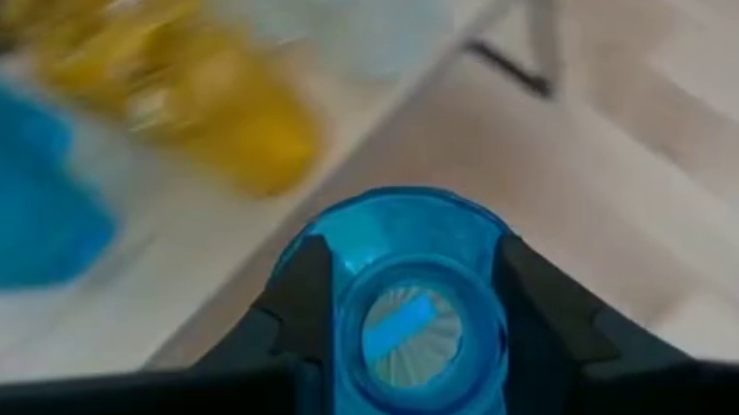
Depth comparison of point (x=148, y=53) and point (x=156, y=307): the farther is point (x=156, y=307).
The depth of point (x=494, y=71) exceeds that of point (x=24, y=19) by 17.4 cm.
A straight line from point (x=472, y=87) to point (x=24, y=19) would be 29.5 cm long.
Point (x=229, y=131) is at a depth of 23.0 cm.
